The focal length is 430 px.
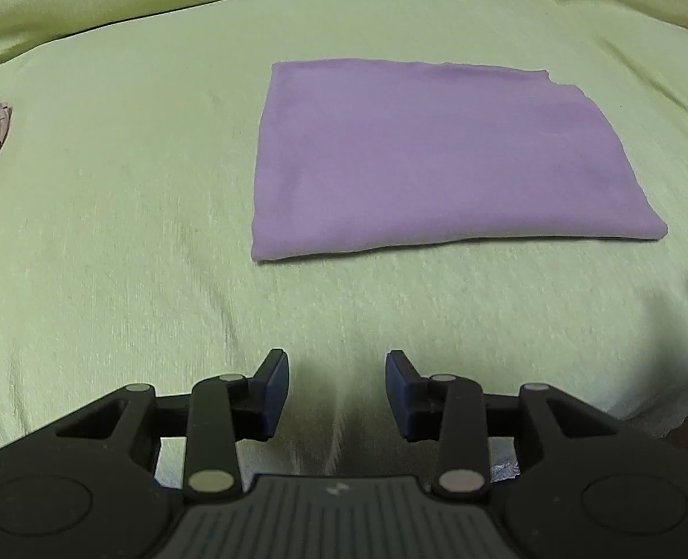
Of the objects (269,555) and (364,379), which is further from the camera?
(364,379)

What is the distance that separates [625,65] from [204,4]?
23.42 inches

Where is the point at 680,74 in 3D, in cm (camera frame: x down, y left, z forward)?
(-28.9, -48.6, 42.0)

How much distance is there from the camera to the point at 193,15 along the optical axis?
49.6cm

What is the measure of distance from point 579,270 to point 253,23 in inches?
18.23

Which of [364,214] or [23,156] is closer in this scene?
[364,214]

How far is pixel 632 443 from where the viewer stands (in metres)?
0.064

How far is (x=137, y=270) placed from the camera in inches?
9.49

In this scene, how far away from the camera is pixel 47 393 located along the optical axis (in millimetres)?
191

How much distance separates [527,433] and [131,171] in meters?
0.318

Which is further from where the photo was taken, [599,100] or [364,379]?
[599,100]

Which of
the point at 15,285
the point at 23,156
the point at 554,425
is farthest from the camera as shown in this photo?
the point at 23,156

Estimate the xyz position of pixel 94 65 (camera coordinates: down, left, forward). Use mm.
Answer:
(-275, 323, 437)

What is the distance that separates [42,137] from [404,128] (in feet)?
1.182

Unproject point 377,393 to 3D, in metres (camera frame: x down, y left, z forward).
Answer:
(0.053, -0.016, 0.196)

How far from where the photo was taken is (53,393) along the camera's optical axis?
192 mm

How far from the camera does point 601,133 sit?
285mm

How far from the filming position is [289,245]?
0.774 ft

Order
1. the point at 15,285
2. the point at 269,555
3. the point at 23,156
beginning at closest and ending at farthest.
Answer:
the point at 269,555
the point at 15,285
the point at 23,156

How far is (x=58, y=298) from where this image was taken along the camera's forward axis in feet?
0.754

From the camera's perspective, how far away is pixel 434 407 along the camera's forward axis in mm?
102

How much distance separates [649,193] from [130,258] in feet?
1.247

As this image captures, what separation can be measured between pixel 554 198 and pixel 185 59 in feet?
1.307
